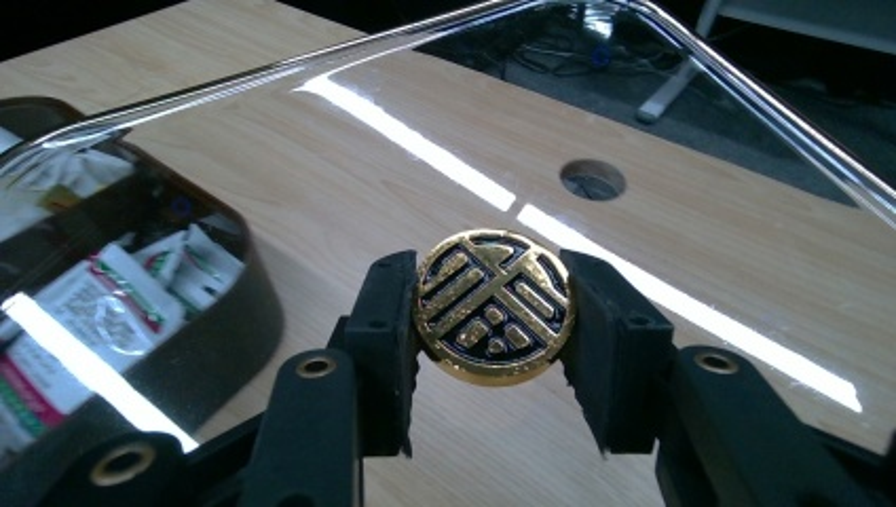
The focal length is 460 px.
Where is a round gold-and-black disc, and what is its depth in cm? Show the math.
Location: (493, 298)
Edge pixels: (494, 231), (494, 385)
Size in the image = 385 − 231 = 154 px
Real size ≈ 3.1 cm
Distance = focal length × real size ÷ size in the image = 460 × 3.1 ÷ 154 = 9.3 cm
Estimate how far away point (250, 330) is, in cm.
22.0
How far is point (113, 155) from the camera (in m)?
0.28
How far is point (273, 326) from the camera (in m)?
0.24
